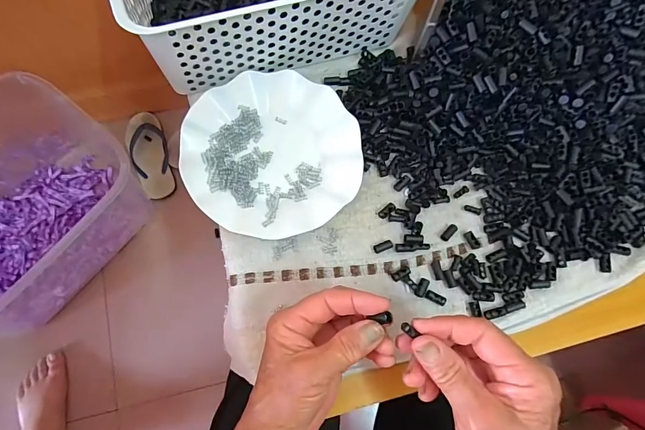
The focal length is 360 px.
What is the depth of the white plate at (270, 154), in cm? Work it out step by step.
Endpoints: (178, 158), (363, 158)
True size: about 19.5 cm
Apparent size = 363 - 178 = 185 px
Distance = focal length * true size / apparent size = 360 * 19.5 / 185 = 37.9 cm
